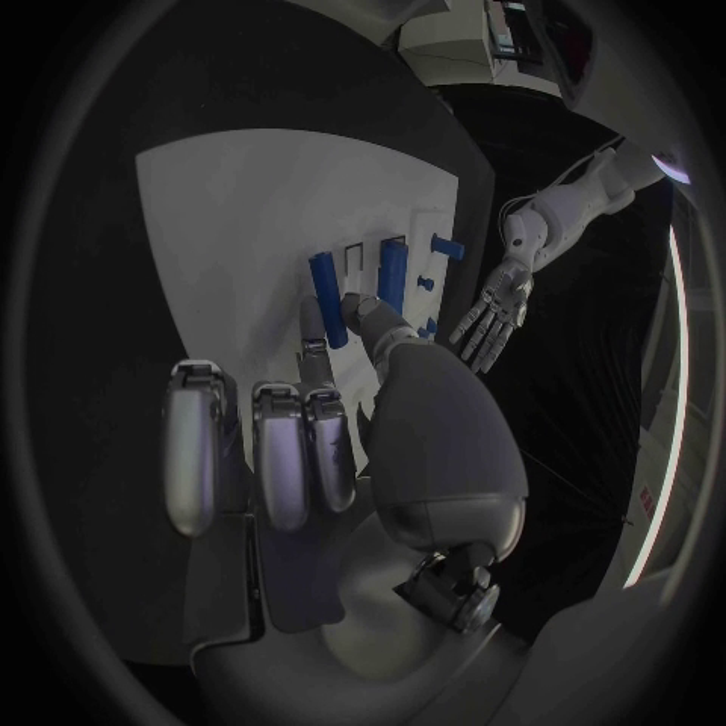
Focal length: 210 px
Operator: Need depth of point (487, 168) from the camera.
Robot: Roughly 15.2 in from the viewpoint.
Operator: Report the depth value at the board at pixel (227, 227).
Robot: Maybe 3.5 in.
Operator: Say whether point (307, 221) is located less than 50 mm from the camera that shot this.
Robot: No
